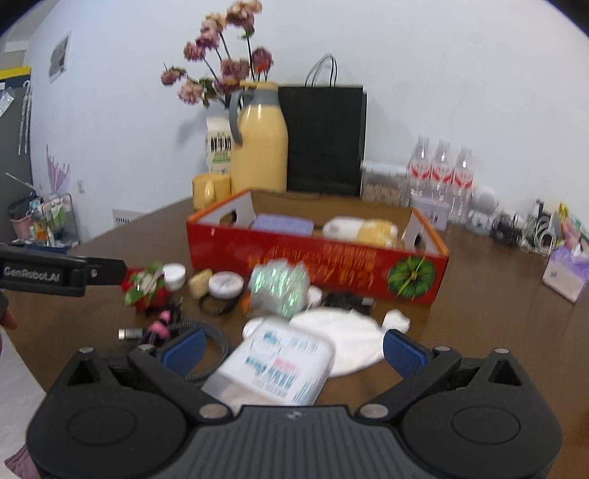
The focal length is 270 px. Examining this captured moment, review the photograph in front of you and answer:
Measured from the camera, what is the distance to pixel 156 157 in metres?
0.982

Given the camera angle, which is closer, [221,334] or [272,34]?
[221,334]

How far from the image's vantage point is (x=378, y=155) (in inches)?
28.11

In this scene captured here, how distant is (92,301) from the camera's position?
0.278 metres

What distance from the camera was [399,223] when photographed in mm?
490

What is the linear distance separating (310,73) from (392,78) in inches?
9.44

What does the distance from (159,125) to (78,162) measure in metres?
0.823

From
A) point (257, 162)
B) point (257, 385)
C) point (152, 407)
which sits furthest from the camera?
point (257, 162)

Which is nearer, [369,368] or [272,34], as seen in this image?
[369,368]

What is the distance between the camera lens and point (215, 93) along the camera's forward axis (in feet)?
2.132

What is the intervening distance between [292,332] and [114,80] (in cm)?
146.8

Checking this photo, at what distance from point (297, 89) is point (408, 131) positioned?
1.066 feet

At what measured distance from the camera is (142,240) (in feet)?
1.513

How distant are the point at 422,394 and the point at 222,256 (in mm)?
309

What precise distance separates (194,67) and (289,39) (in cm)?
37.9

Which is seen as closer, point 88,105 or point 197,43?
point 197,43

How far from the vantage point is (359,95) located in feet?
1.829

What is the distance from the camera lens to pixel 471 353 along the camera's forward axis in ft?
0.767

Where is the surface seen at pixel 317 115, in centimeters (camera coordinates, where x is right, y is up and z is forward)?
(5.6, 38.6, 63.0)

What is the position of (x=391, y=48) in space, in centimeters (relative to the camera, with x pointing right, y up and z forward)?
(26.9, 61.1, 55.3)

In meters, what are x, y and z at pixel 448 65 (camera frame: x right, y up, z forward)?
(0.426, 0.556, 0.515)

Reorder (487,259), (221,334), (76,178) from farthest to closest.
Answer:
1. (76,178)
2. (487,259)
3. (221,334)

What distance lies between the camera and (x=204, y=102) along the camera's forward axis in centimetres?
63.7
